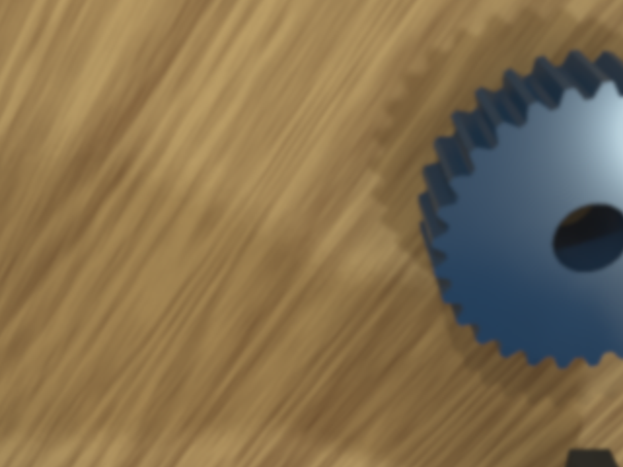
Q1. Which is the more distant of the spot at pixel (294, 265) and the gear @ (561, 168)?
A1. the spot at pixel (294, 265)

Q2. Which is the more distant of the spot at pixel (320, 355) and the spot at pixel (382, 43)?
A2. the spot at pixel (320, 355)

Q3. depth from camera for the spot at pixel (353, 178)
A3. 12.9 centimetres

Q4. depth from camera for the spot at pixel (386, 34)
A4. 12.0 centimetres

Q5. depth of the spot at pixel (252, 144)
A5. 12.6 centimetres

